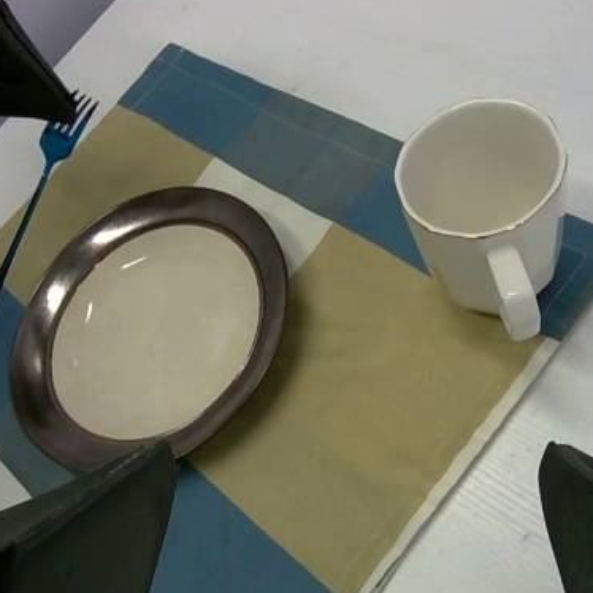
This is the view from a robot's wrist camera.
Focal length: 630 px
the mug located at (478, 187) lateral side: right
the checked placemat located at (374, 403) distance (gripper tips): 243 millimeters
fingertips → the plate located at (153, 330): 343 millimeters
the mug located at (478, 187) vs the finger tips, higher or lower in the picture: higher
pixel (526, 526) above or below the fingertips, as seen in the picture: below
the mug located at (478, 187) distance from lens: 352 millimeters
